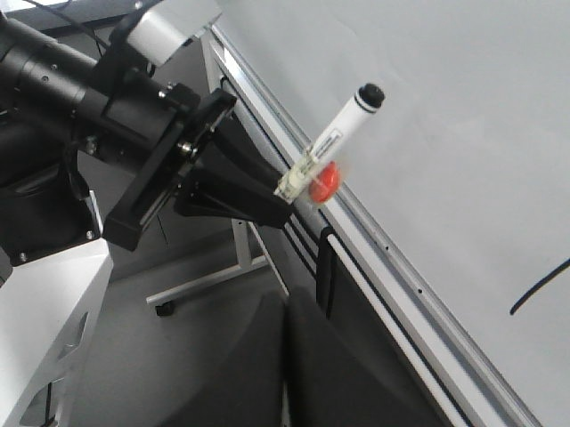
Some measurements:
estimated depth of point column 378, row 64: 30.3 centimetres.
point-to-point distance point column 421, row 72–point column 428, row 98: 1.6 centimetres.
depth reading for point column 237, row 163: 28.6 centimetres.
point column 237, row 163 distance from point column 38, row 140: 21.3 centimetres.
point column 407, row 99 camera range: 28.5 centimetres.
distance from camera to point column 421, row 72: 26.4 centimetres.
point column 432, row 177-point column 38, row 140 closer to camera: Point column 432, row 177.
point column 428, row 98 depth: 26.5 centimetres.
